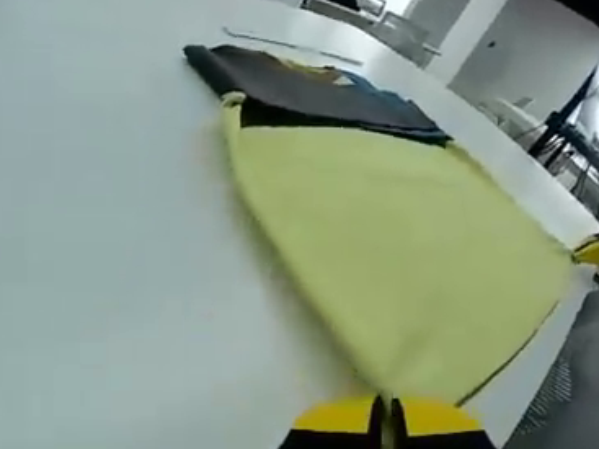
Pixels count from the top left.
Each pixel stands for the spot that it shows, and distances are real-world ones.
the spot at pixel (418, 51) distance from the spot at pixel (446, 193)	2.921m
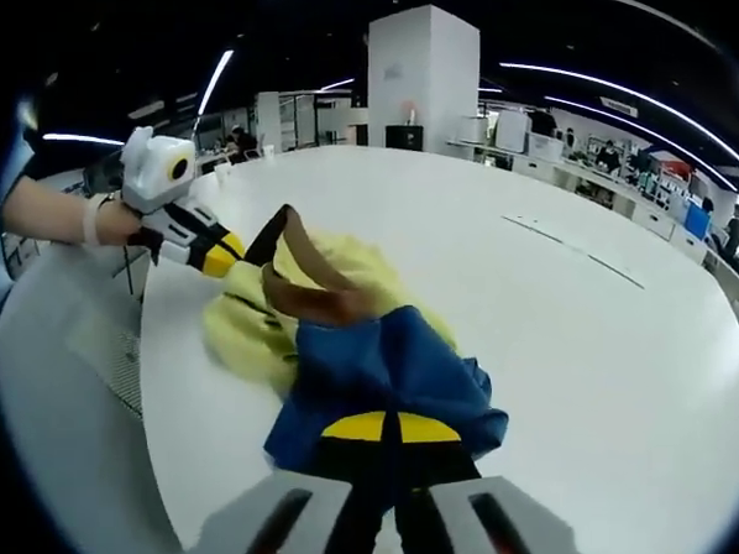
the spot at pixel (161, 289) distance from the spot at pixel (161, 264)	0.099m
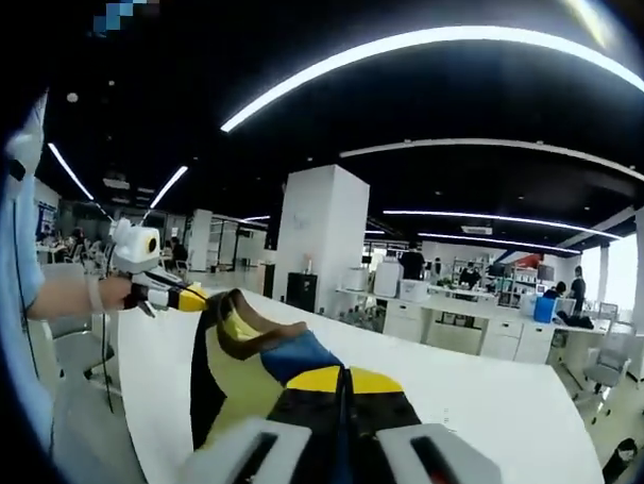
the spot at pixel (483, 230) distance from the spot at pixel (498, 338)	4.107m
